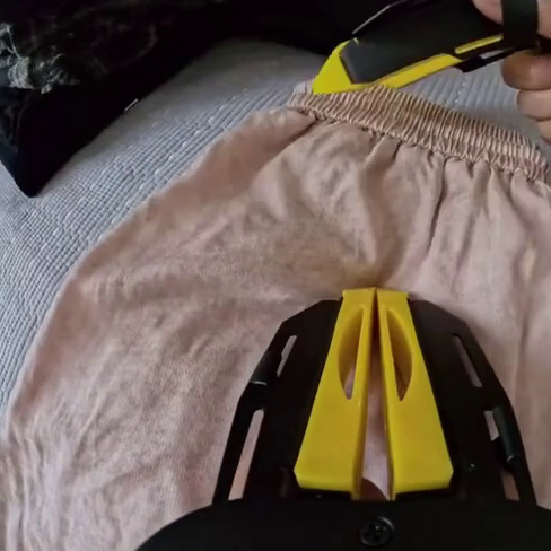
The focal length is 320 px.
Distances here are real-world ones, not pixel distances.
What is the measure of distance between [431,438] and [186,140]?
36.0 centimetres

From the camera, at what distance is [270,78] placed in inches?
14.56

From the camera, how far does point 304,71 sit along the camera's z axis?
365mm

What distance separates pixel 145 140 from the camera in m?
0.359

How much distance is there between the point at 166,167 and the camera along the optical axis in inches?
12.75

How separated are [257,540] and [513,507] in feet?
0.154

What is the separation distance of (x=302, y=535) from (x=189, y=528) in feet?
0.072

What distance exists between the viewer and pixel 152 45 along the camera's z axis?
387 mm

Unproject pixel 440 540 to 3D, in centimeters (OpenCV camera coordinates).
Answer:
(2.4, 4.6, 3.8)

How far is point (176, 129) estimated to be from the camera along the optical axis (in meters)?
0.356

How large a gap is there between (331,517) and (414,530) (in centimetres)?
1.5

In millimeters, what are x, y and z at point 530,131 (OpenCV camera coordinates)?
(242, -152, 230)

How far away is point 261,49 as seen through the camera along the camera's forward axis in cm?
42.0

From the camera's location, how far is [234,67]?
0.404 meters

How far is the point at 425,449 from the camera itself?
60 mm

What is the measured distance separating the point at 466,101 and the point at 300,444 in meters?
0.364

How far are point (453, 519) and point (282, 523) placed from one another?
0.101ft

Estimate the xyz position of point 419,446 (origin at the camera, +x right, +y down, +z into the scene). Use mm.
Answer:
(30, 39, 61)
